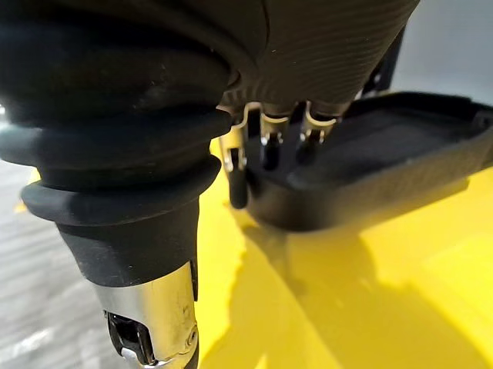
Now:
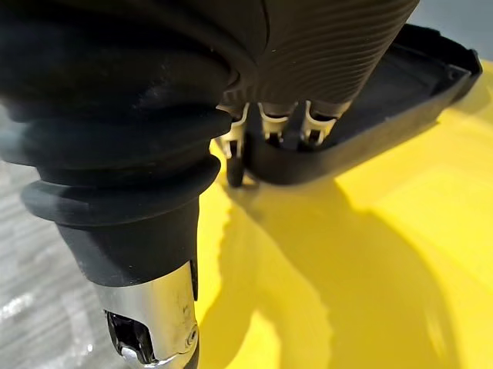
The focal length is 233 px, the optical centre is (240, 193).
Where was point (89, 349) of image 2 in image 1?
out of view
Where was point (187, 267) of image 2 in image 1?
on the gripper
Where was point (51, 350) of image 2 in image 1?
out of view
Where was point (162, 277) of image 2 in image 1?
on the gripper
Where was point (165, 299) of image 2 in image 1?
on the gripper
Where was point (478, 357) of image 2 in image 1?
out of view
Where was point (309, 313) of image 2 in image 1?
out of view
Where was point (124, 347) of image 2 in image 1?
on the gripper
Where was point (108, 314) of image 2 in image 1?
on the gripper
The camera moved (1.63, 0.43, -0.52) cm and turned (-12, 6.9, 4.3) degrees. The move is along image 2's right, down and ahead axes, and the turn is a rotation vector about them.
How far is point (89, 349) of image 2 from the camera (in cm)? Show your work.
Match in image 1: out of view, so can't triangulate
Depth: about 67.4 cm
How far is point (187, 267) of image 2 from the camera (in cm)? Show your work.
Match in image 1: it moves with the camera, so can't triangulate
Depth: about 7.0 cm
